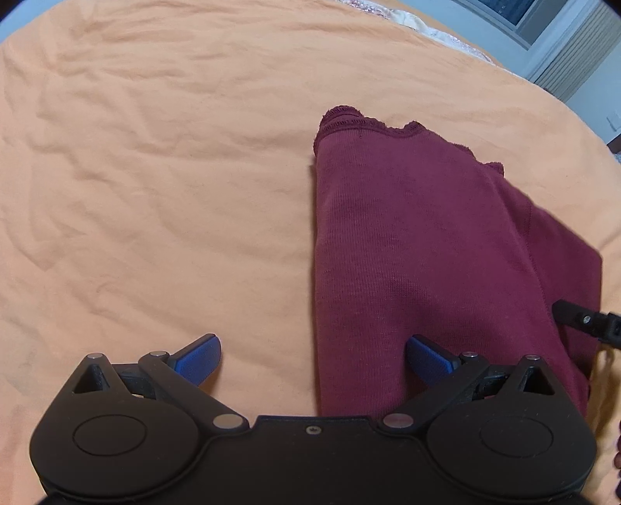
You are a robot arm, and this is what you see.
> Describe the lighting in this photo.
Bright and fairly even
> How much farther into the scene does pixel (281, 75) lie than pixel (400, 350) (inches)?
about 4.4 inches
> So which is further, the maroon garment @ (419, 249) or the orange bedsheet @ (155, 175)?
the orange bedsheet
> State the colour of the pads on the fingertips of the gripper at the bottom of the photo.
The fingertip pads are blue.
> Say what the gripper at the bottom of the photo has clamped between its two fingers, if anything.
Nothing, its fingers are open
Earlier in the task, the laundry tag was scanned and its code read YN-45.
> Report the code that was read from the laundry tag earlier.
The laundry tag code was YN-45.
